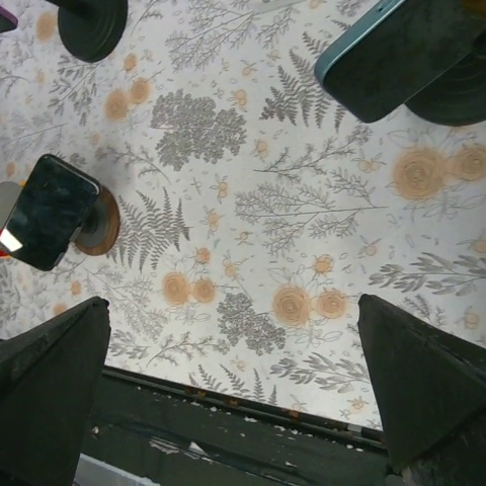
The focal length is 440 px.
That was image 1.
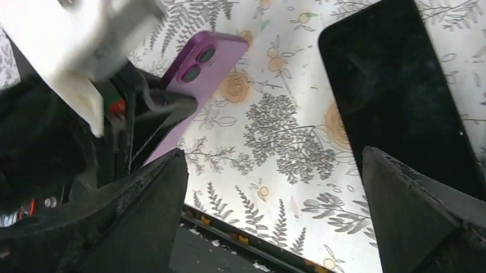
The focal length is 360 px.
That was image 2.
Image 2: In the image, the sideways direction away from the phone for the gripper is left.
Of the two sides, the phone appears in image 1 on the left.
